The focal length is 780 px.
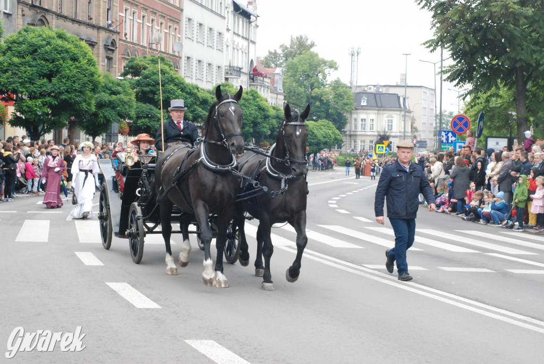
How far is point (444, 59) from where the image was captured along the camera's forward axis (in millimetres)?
26078

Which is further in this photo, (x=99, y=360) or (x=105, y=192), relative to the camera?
(x=105, y=192)

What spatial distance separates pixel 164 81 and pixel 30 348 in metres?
44.2

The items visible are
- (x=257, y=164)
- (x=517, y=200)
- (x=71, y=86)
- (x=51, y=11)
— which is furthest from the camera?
(x=51, y=11)

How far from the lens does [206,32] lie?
7912 cm

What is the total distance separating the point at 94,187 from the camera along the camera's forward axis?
18781 millimetres

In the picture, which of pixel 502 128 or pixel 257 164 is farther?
pixel 502 128

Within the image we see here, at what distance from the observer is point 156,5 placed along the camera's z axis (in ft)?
218

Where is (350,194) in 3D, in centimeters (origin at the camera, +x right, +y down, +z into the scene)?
(373, 58, 3706)

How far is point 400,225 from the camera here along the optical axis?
10.3 meters

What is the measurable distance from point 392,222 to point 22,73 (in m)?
26.3

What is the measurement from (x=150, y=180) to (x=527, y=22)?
16779 millimetres

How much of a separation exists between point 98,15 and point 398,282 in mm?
47389

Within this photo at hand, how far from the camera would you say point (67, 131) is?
48.2 metres

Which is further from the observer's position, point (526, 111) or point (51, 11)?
point (51, 11)

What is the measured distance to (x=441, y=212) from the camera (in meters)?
25.5

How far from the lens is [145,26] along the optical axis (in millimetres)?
64062

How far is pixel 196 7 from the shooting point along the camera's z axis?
76.4 metres

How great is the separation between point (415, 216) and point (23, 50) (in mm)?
27304

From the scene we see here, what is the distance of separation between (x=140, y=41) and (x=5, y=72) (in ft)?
99.0

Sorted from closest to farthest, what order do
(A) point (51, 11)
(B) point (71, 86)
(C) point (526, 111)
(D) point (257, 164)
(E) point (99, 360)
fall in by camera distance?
(E) point (99, 360) < (D) point (257, 164) < (C) point (526, 111) < (B) point (71, 86) < (A) point (51, 11)

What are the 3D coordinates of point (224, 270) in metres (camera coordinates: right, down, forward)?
(-0.65, 1.21, 10.71)

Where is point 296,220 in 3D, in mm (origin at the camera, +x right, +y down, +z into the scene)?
(288, 452, 9133)
